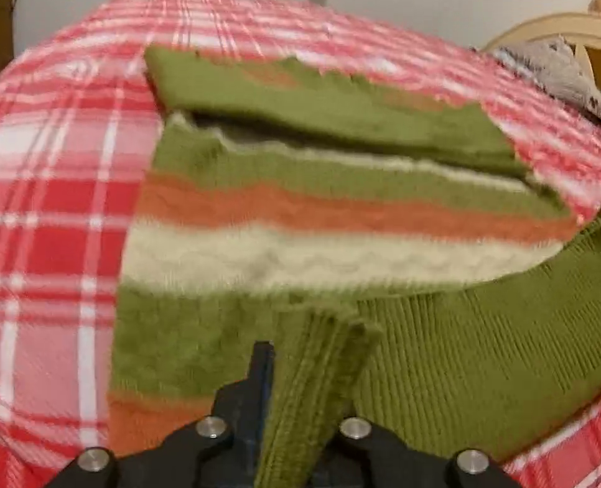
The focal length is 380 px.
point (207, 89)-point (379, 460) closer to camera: point (379, 460)
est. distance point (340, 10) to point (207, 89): 2.22 m
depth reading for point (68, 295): 0.15 m
